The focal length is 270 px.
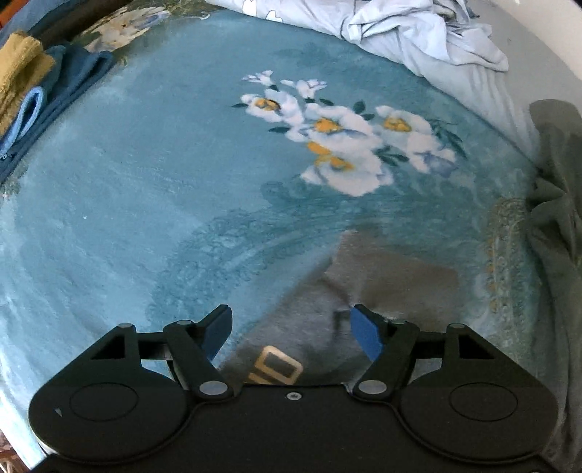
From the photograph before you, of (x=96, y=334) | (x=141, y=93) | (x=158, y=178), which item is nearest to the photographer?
(x=96, y=334)

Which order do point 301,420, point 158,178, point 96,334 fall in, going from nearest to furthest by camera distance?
point 301,420, point 96,334, point 158,178

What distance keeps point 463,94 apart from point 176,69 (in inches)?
14.05

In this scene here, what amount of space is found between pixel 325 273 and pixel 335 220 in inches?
1.67

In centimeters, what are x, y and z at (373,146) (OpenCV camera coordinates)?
(7.1, -9.1, 23.4)

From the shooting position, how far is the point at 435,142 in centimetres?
24.3

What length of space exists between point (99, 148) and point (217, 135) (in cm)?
13.2

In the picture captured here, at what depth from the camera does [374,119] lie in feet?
0.808

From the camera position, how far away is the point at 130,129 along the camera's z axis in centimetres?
22.5

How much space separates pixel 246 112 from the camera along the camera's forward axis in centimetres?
24.1

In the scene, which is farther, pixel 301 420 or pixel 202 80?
pixel 202 80

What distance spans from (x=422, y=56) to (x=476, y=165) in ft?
0.490

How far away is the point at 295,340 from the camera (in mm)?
174

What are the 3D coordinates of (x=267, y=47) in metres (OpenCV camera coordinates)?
(-0.037, -0.250, 0.280)

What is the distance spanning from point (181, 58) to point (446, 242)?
1.211 feet

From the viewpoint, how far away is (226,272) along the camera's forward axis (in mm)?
187

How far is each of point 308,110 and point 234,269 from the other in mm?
170

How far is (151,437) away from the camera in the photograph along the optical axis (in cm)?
3.9

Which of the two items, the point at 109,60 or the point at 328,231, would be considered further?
the point at 109,60

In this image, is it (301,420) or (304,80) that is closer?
(301,420)

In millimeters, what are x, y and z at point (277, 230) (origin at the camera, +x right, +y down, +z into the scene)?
(-14, -10, 201)

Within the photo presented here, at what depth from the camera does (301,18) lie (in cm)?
27.7

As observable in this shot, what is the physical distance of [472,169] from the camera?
0.235 metres
